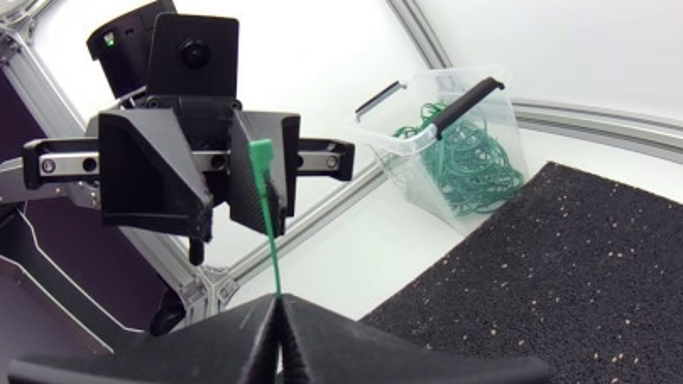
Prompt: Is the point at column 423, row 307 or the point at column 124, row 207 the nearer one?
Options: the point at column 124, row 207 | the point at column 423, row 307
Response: the point at column 124, row 207

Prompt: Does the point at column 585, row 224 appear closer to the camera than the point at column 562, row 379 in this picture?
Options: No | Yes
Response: No

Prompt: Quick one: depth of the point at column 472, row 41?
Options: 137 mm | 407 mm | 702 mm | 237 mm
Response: 702 mm

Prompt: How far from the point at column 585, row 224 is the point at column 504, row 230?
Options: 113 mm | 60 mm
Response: 113 mm

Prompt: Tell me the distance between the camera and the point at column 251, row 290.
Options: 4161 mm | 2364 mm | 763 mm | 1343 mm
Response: 763 mm

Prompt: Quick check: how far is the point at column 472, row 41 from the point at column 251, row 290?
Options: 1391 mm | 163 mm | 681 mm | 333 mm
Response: 681 mm

